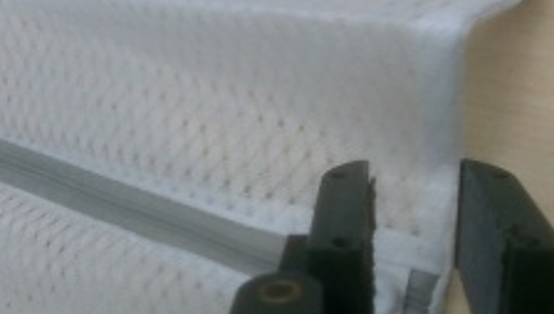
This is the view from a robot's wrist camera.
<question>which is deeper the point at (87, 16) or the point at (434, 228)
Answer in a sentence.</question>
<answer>Of the point at (87, 16) and the point at (434, 228), the more remote from the camera is the point at (87, 16).</answer>
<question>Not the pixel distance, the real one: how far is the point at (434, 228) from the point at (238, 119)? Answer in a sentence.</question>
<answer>The distance separating the point at (434, 228) and the point at (238, 119) is roughly 3 in.</answer>
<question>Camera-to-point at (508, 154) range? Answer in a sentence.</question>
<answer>The camera is separated from the point at (508, 154) by 6 in.</answer>
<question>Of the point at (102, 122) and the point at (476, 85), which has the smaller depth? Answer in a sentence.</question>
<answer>Comparing how far the point at (102, 122) and the point at (476, 85) are from the camera, the nearer is the point at (476, 85).</answer>
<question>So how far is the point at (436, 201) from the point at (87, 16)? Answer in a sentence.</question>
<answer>The real-world distance between the point at (436, 201) and the point at (87, 16) is approximately 6 in.</answer>
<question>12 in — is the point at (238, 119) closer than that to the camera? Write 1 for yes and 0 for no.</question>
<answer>1</answer>
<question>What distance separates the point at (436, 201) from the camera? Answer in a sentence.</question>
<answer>The z-distance from the camera to the point at (436, 201) is 6 in.</answer>
